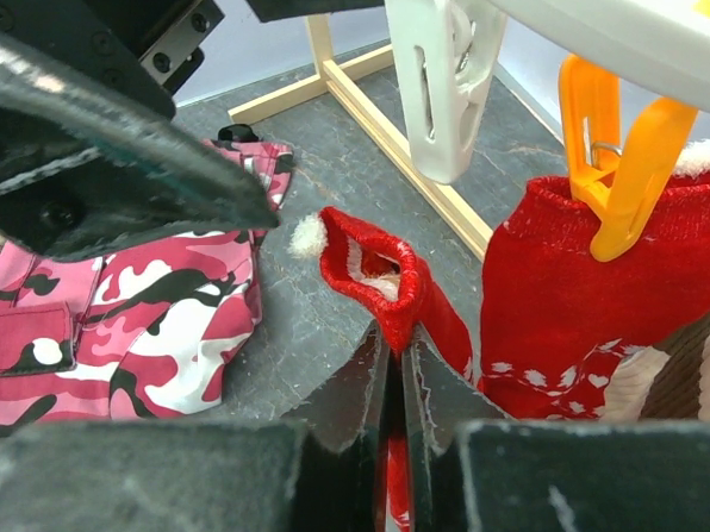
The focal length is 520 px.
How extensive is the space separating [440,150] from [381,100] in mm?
561

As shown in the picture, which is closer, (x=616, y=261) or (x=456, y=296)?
(x=616, y=261)

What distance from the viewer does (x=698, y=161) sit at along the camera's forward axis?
0.402 ft

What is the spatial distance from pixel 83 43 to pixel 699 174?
16.7 cm

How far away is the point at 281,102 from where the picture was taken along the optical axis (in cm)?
66.9

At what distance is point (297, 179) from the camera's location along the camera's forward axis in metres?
0.601

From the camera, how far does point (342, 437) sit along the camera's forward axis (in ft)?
0.227

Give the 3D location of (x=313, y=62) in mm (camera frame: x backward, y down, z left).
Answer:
(-659, -257, 50)

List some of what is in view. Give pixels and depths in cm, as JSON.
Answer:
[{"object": "orange clip", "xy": [620, 179], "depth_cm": 11.7}]

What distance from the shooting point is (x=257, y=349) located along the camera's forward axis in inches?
18.90

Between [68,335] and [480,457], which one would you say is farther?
[68,335]

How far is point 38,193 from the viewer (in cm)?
13.5

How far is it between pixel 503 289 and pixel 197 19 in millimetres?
136

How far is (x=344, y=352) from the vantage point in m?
0.467

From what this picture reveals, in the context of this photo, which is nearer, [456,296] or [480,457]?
[480,457]

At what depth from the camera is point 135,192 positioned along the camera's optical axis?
11.6 centimetres

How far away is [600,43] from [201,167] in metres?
0.071

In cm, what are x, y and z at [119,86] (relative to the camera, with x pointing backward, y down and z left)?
(-15.4, -5.1, 6.7)
